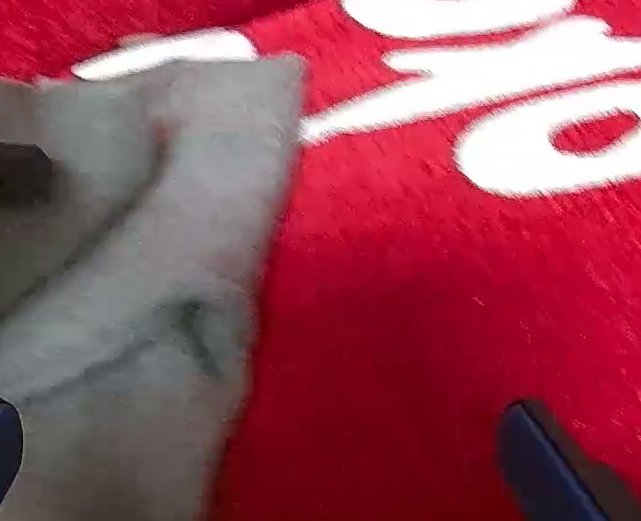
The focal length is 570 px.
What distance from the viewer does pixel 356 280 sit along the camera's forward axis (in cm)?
17.6

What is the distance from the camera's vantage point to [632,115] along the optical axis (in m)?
0.20

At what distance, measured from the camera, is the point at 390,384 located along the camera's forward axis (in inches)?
5.87

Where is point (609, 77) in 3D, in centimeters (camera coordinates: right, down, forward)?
(13.3, -8.0, 22.5)

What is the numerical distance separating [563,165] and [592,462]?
0.13m

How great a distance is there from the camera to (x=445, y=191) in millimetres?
195

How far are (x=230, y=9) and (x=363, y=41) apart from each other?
0.09 meters

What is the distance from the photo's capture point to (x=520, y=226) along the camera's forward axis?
17.7 centimetres

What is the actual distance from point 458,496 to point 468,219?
92mm

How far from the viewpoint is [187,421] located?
144mm

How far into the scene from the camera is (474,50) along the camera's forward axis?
0.26 meters

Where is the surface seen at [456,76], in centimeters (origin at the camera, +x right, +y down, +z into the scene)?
(6.3, -8.3, 24.3)

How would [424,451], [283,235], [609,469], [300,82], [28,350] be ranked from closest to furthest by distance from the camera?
1. [609,469]
2. [424,451]
3. [28,350]
4. [283,235]
5. [300,82]

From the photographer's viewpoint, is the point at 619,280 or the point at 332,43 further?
the point at 332,43

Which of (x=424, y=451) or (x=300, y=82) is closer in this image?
(x=424, y=451)

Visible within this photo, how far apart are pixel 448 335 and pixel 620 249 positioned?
0.210 feet

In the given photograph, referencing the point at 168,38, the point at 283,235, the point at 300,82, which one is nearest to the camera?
the point at 283,235

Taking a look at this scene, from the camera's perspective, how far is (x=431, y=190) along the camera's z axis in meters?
0.20

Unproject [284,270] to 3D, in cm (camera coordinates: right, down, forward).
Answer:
(-1.2, 0.3, 18.4)

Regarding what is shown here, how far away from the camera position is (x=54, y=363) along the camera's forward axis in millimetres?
161

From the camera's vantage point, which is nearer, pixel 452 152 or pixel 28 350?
pixel 28 350

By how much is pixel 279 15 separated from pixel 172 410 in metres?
0.23

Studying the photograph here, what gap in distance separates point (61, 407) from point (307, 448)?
0.255ft
